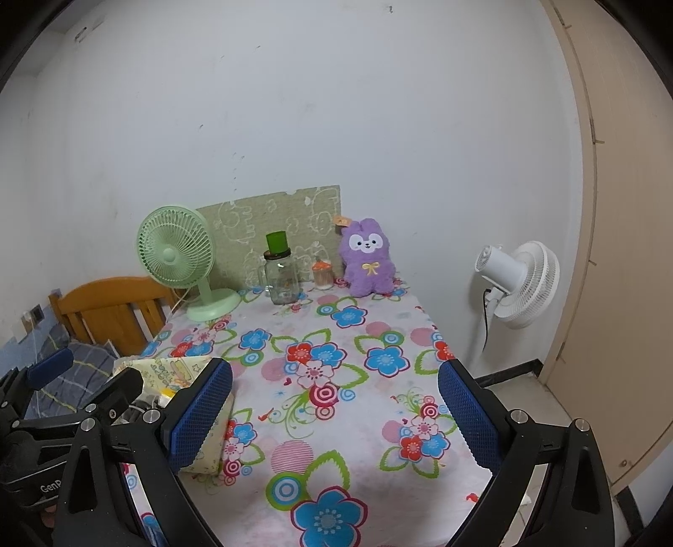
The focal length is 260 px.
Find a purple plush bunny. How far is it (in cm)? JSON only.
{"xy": [365, 248], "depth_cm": 67.0}
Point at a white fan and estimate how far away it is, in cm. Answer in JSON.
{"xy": [524, 278], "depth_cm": 61.6}
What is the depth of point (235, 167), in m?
0.652
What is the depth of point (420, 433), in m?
0.297
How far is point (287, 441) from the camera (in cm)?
31.0
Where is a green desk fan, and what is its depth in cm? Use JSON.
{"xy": [173, 242], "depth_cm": 50.6}
